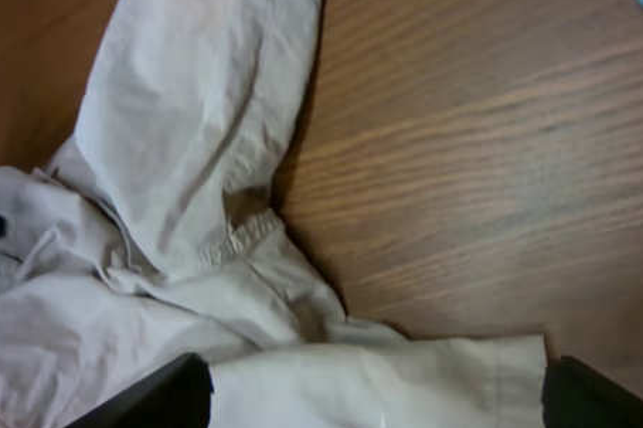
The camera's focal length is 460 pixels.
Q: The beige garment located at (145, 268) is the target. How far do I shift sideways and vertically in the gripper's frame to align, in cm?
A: Left by 15.9 centimeters / down by 9.4 centimeters.
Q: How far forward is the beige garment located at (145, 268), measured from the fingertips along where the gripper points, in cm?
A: Around 19.5 centimeters.
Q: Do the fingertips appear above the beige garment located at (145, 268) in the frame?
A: No.
